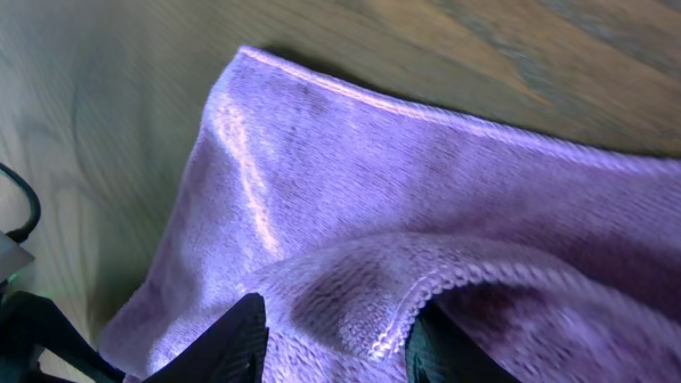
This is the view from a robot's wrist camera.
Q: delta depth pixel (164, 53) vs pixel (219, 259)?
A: around 1.2 in
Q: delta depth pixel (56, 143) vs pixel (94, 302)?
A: around 1.6 in
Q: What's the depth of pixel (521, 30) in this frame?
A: around 4.5 in
